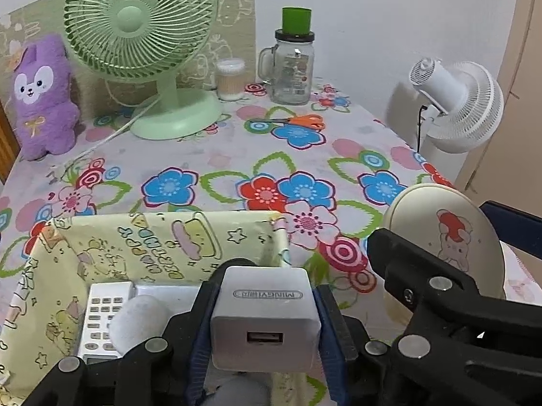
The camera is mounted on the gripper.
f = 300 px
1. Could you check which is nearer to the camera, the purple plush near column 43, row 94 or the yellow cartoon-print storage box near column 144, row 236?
the yellow cartoon-print storage box
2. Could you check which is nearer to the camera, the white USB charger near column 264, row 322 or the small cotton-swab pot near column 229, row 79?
the white USB charger
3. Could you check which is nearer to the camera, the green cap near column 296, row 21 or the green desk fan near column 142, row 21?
the green desk fan
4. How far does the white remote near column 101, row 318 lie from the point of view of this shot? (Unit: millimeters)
~216 millimeters
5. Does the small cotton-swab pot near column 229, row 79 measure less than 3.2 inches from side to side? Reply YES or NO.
YES
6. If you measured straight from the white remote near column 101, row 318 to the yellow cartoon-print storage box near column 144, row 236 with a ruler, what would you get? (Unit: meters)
~0.087 meters
